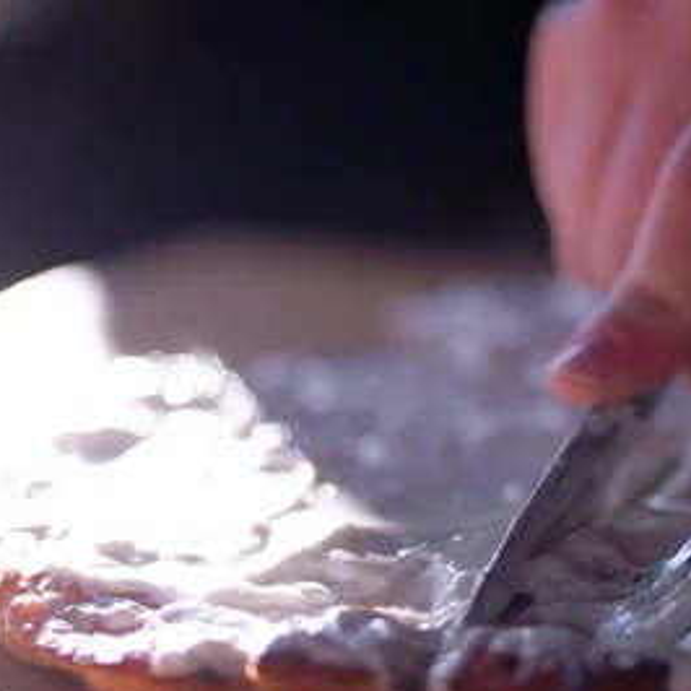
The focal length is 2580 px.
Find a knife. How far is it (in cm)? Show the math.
Location: (562, 500)
Endpoints: (468, 624), (661, 385)
Apparent size = sqrt((661 - 468)**2 + (624 - 385)**2) = 307 px
Actual size ~ 5.3 cm
Depth = focal length * actual size / apparent size = 2580 * 5.3 / 307 = 44.5 cm
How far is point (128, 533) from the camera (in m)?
0.456
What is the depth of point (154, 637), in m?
0.414
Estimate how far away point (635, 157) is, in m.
0.573
